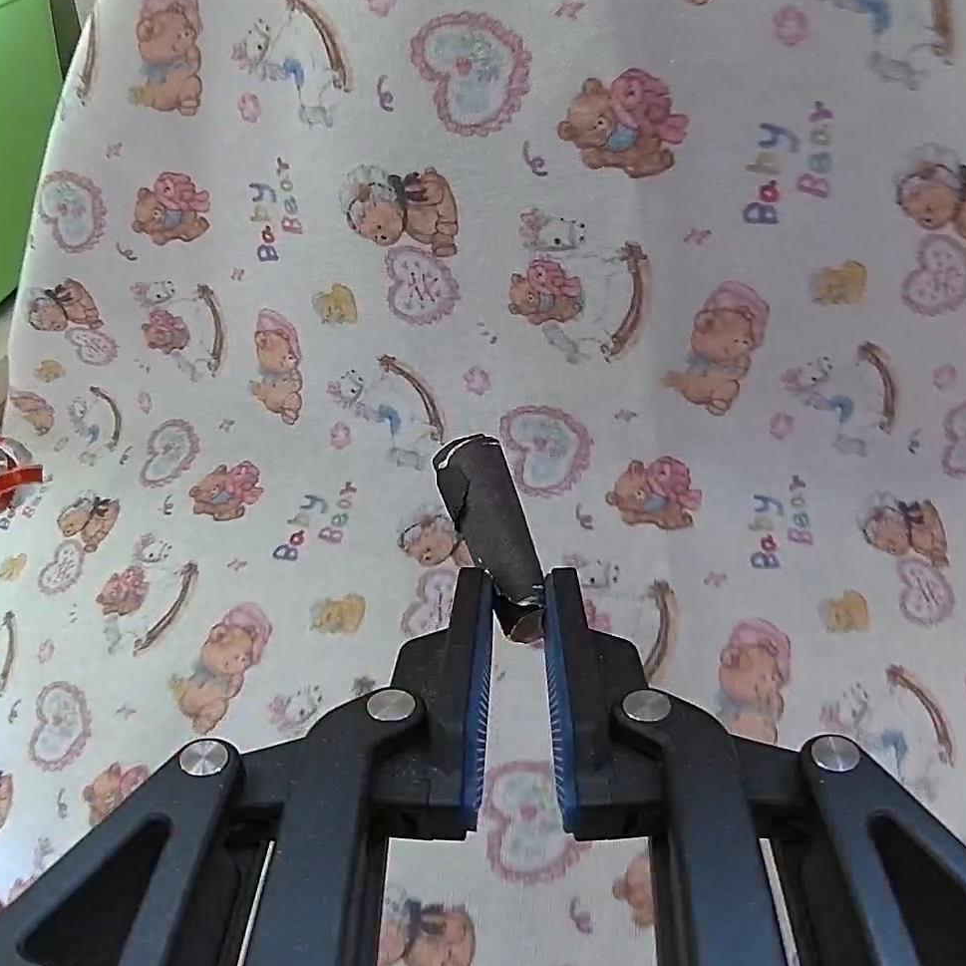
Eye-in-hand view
- From this photo, how wide is the dark grey paper tube at 475,478 (inches)?
- roughly 0.6 in
- how long is the thing, the dark grey paper tube at 475,478
(in inches)
- roughly 1.9 in
- Please tell me the depth of the dark grey paper tube at 475,478 as seen from the camera. (in inches)
- roughly 5.3 in
